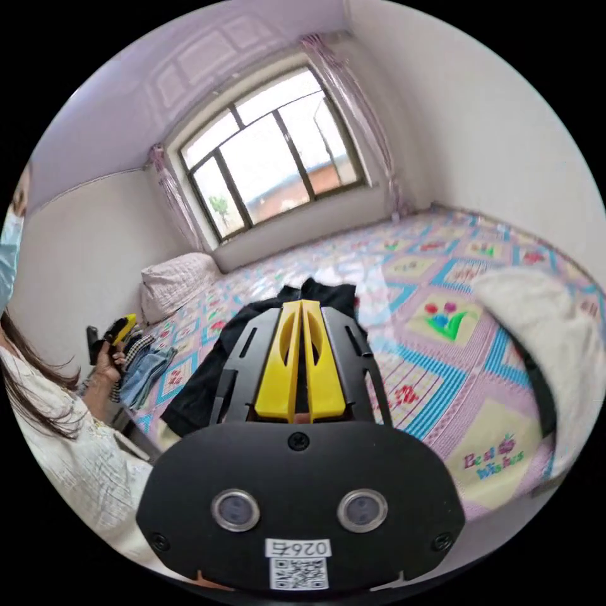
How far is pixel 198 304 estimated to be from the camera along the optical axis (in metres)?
1.662

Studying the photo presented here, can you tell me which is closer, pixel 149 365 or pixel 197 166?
pixel 149 365

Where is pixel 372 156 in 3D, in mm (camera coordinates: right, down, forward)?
(783, -1733, 1505)

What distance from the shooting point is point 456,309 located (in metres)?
0.454

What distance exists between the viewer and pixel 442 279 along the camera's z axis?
1.970ft

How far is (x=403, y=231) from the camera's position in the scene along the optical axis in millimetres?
1278

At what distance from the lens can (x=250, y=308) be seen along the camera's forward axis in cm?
90.8

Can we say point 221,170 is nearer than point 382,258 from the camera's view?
No

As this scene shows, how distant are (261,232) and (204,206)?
3.785ft

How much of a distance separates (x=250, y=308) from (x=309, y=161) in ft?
7.011

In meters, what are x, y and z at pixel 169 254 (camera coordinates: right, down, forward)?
(-2.037, -0.825, 2.178)

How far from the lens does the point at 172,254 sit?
2.214m

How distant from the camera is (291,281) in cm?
119.5

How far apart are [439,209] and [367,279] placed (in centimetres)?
170.7

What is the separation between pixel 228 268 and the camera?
252.7cm

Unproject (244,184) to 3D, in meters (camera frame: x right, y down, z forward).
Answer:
(-0.830, -1.736, 2.067)

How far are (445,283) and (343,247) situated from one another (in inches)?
38.45

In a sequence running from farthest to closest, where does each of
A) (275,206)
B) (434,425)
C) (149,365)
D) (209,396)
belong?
(275,206) → (149,365) → (209,396) → (434,425)

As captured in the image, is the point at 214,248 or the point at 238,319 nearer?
the point at 238,319

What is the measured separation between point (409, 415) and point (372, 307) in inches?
16.68

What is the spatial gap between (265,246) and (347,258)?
4.779 ft

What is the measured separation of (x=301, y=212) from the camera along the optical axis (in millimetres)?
1965

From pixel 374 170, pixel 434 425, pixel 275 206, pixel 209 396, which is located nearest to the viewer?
pixel 434 425
